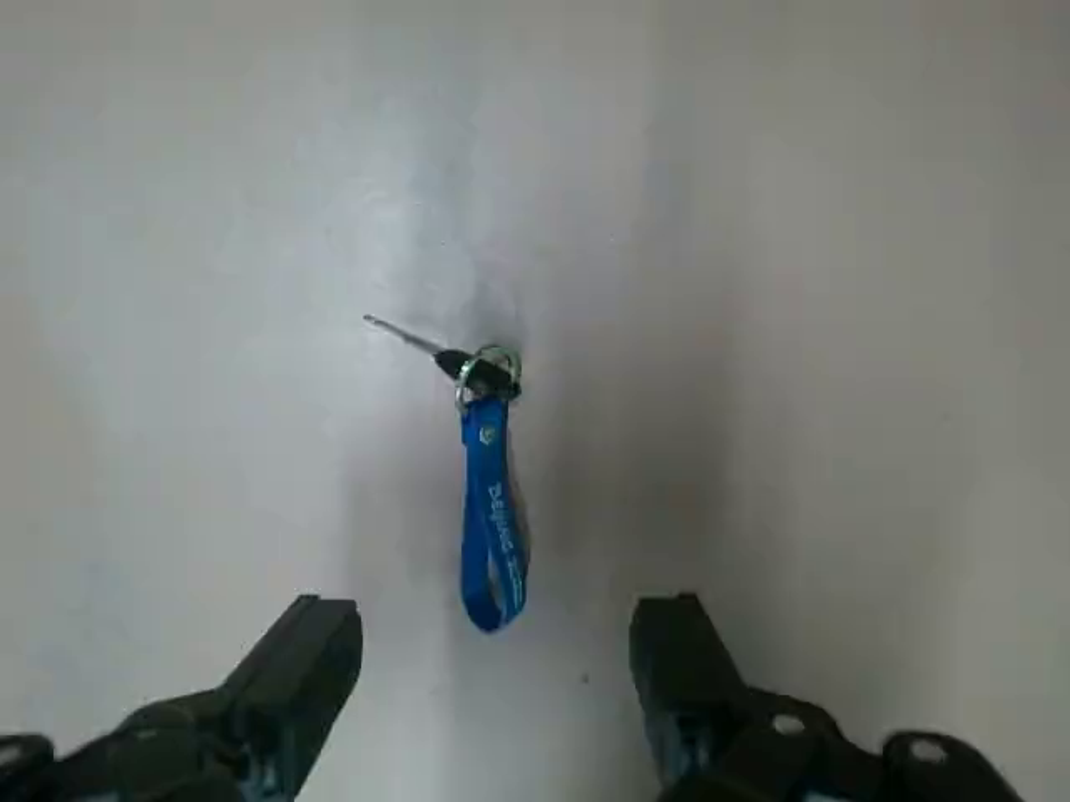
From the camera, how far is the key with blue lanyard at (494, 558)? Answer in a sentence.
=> The camera is 25.1cm from the key with blue lanyard at (494, 558).
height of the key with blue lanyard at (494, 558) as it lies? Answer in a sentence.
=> Its top is 1.8cm up.
